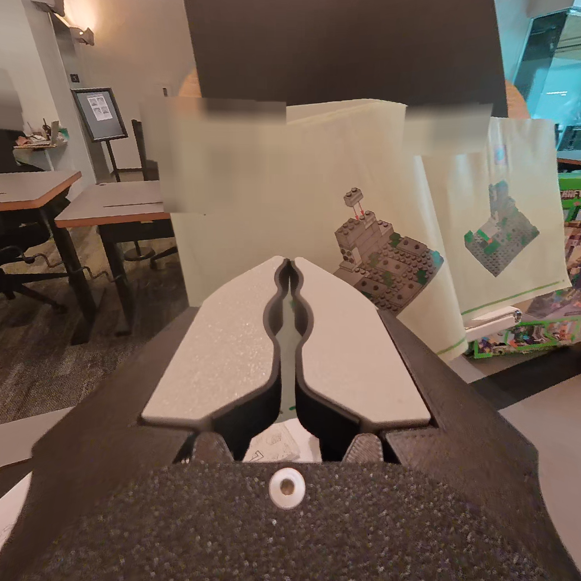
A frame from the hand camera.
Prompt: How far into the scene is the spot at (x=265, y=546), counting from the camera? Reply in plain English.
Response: The camera is 4.4 cm from the spot at (x=265, y=546).

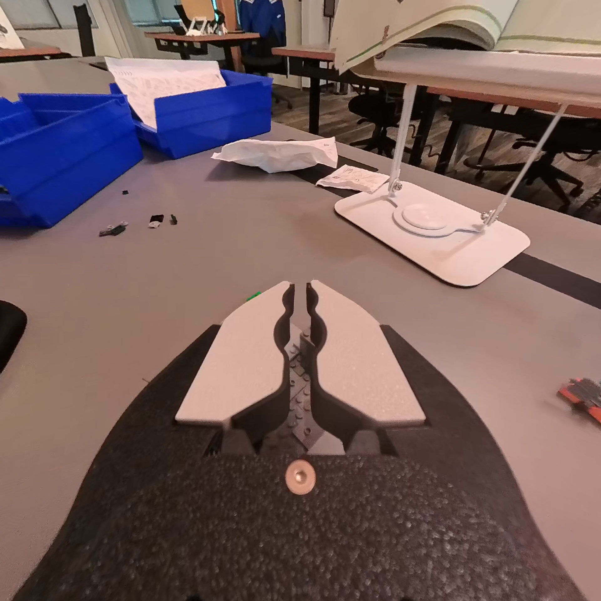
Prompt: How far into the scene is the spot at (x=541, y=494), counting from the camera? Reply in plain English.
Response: The camera is 15.4 cm from the spot at (x=541, y=494).

